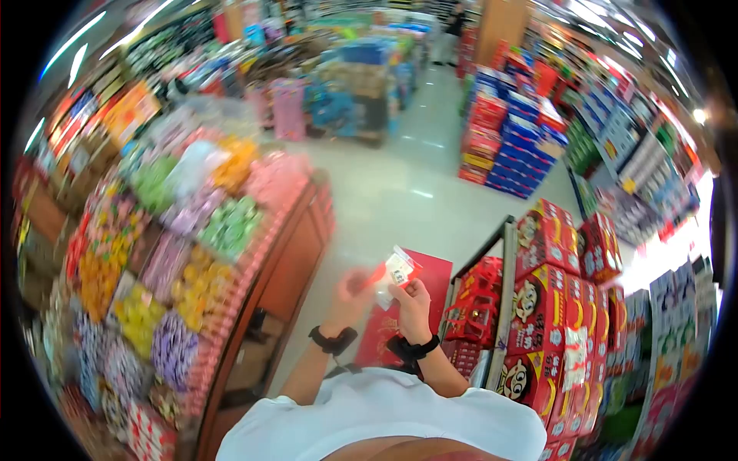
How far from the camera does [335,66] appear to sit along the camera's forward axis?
5.282ft

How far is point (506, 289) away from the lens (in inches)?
30.02

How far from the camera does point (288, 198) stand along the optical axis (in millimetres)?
1015

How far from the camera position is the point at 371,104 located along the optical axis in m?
1.826

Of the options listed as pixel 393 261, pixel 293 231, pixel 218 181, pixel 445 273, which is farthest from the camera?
pixel 445 273

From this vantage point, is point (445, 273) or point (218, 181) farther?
point (445, 273)

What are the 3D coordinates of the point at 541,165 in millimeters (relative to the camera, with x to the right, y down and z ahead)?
(1496, -570, 1598)

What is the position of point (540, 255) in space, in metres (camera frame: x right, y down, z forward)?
(0.575, 0.084, 0.638)

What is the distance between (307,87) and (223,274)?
1820mm

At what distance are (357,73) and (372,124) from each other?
1.624ft

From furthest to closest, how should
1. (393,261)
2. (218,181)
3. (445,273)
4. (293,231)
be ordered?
(445,273)
(293,231)
(218,181)
(393,261)

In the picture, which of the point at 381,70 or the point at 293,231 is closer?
the point at 293,231

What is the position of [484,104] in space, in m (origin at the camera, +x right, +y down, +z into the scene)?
(1.000, -1.099, 1.662)

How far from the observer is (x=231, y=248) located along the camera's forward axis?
81.2 centimetres

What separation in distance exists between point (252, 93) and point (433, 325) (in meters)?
2.765

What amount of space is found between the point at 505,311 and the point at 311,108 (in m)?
2.190

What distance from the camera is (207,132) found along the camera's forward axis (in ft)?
3.186

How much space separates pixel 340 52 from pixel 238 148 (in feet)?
4.410

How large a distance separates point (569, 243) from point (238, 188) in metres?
1.382

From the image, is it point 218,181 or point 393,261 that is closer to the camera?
point 393,261

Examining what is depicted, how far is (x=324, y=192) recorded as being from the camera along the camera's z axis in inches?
54.81

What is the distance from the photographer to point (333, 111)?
6.319ft

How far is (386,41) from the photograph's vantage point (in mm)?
1654
